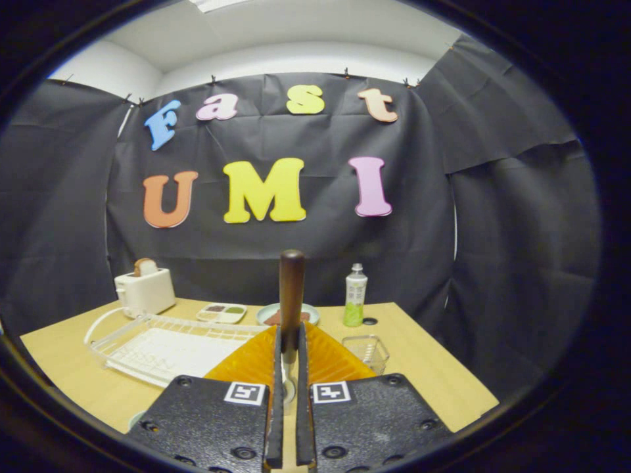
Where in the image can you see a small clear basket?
[366, 351]

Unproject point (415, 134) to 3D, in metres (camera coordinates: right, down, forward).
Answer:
(0.544, -0.610, 0.893)

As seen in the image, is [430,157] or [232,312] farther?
[430,157]

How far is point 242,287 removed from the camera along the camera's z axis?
33.05 inches

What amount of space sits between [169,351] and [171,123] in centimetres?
118.3

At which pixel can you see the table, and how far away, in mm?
(430, 368), 309 mm

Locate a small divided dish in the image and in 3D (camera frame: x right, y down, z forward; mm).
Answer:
(221, 313), at (-318, 305, 637)

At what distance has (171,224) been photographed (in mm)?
799

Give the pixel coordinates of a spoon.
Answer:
(292, 290)

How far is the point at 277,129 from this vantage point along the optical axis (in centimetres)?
85.5

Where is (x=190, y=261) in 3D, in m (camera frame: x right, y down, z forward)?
(-0.544, 0.123, 0.812)

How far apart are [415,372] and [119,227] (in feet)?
4.396

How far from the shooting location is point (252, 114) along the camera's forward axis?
2.751 feet

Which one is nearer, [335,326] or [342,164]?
[335,326]

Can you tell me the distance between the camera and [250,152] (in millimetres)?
843

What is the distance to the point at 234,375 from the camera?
65 millimetres

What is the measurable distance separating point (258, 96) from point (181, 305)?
120.3 cm

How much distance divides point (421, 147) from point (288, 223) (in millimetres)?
808

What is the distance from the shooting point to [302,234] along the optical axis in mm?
864

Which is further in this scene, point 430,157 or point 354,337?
point 430,157

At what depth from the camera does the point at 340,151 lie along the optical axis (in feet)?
2.895

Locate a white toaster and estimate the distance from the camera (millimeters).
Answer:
(145, 292), 495 millimeters

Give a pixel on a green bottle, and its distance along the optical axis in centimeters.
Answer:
(355, 295), 57.5 centimeters
